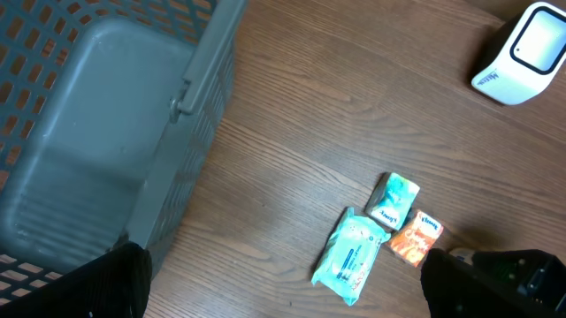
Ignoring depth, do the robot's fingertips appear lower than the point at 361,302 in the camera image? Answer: No.
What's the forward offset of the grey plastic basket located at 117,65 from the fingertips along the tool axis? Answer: 14.6 in ahead.
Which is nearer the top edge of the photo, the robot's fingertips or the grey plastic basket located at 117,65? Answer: The grey plastic basket located at 117,65 is nearer the top of the photo than the robot's fingertips.
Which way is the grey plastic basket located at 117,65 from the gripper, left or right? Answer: Left, judging by the image.
